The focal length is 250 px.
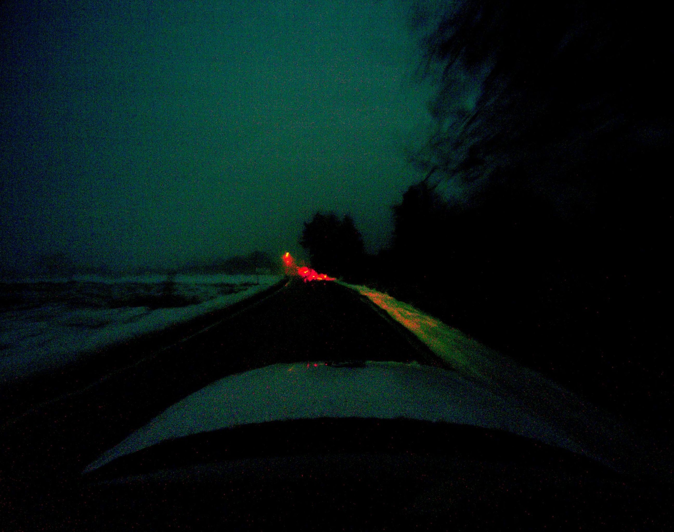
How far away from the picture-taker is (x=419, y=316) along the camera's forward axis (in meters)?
7.29

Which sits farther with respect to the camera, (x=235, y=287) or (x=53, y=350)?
(x=235, y=287)

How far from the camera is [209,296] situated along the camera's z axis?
1293cm

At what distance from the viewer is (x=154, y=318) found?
25.1ft

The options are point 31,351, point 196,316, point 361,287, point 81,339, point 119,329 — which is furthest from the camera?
point 361,287

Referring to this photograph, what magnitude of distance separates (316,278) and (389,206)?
1659 centimetres

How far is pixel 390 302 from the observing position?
1019cm

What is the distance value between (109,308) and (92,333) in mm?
3685

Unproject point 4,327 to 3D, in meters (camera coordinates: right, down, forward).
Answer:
(-8.14, 1.51, 6.09)

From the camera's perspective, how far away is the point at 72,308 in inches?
364

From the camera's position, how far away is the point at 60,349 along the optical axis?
462cm

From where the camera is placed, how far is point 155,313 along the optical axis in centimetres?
831

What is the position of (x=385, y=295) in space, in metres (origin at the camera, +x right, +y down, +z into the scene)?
(2.25, 1.56, 12.89)

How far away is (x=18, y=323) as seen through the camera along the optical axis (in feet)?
21.5

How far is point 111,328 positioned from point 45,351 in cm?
183

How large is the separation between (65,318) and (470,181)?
11396 mm

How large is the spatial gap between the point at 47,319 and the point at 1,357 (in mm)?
3959

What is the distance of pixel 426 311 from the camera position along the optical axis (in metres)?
8.33

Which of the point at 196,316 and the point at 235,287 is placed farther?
the point at 235,287

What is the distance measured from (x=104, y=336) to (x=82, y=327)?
1.78m

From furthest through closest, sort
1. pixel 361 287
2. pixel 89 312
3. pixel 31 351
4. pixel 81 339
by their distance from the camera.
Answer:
pixel 361 287 → pixel 89 312 → pixel 81 339 → pixel 31 351

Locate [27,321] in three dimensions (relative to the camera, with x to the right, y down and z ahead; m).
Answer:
(-8.69, 1.56, 6.97)

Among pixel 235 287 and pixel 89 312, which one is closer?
pixel 89 312
